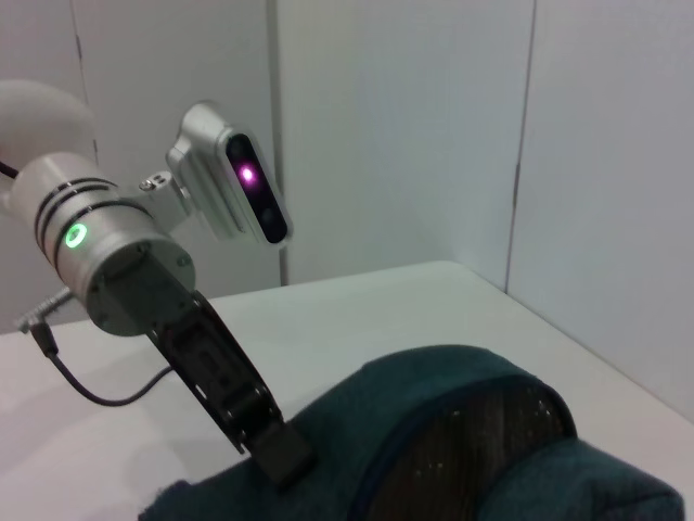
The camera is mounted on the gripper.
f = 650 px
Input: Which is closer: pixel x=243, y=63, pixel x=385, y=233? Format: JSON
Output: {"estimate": "pixel x=385, y=233"}
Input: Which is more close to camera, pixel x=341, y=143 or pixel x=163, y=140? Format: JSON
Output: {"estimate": "pixel x=341, y=143"}
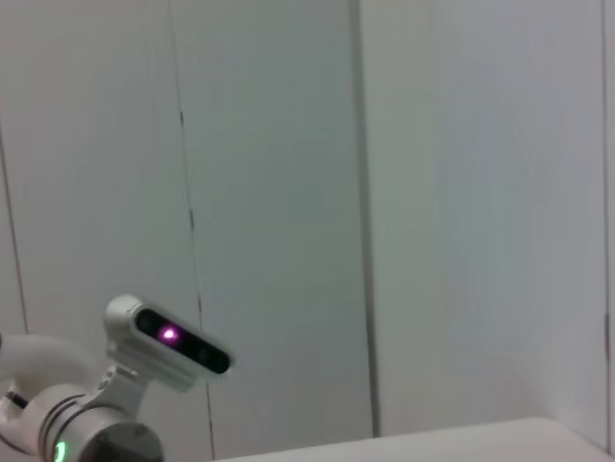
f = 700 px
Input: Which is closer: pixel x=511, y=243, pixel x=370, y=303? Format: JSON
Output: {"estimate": "pixel x=511, y=243"}
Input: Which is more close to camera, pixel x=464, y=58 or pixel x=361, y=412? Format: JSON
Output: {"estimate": "pixel x=464, y=58"}
